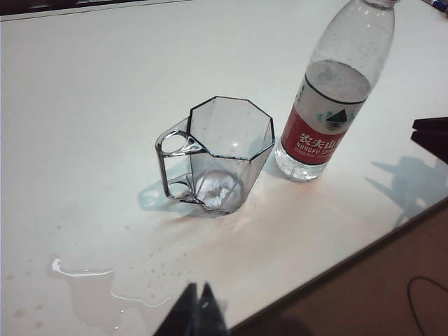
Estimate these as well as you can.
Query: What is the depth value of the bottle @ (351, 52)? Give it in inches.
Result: 10.2 inches
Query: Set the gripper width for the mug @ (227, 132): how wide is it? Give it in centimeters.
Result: 8.8 centimeters
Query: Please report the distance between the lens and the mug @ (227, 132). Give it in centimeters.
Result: 32.1 centimeters
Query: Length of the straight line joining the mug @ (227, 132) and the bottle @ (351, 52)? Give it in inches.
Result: 5.2 inches
